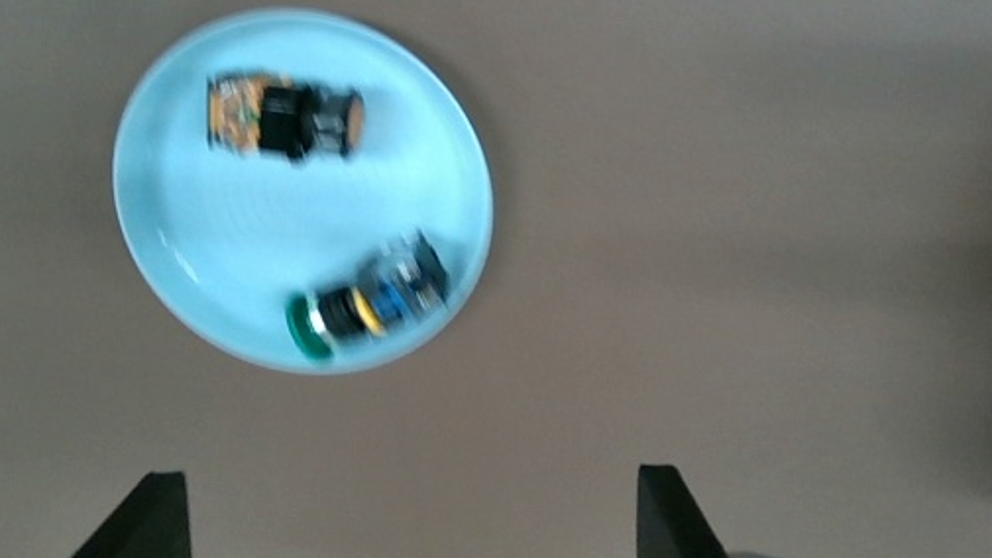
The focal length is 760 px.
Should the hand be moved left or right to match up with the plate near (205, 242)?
left
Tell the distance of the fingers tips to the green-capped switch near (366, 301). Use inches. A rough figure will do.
8 in, roughly.
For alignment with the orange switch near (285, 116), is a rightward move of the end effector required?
no
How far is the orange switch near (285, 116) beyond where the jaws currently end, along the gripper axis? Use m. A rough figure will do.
Around 0.19 m forward.
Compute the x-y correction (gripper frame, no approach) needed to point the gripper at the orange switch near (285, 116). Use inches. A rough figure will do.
Move 3 in left and 3 in up.
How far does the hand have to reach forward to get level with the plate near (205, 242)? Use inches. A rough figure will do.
Estimated 9 in.
